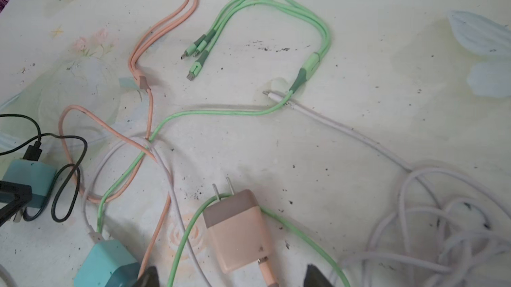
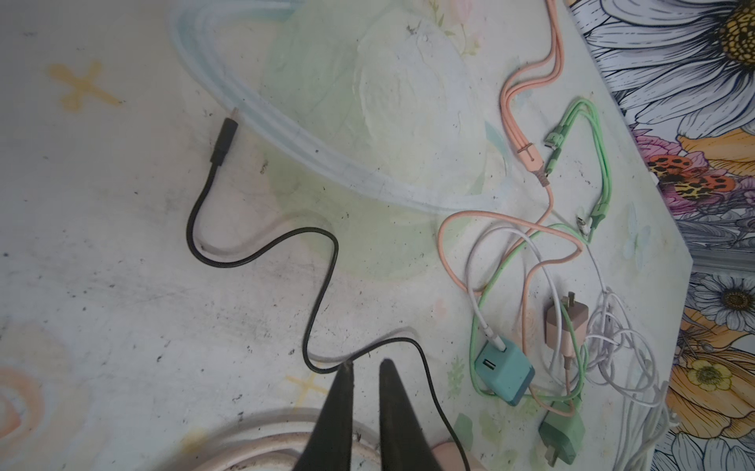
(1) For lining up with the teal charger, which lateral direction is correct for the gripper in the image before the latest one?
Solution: Left
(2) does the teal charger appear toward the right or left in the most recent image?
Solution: Right
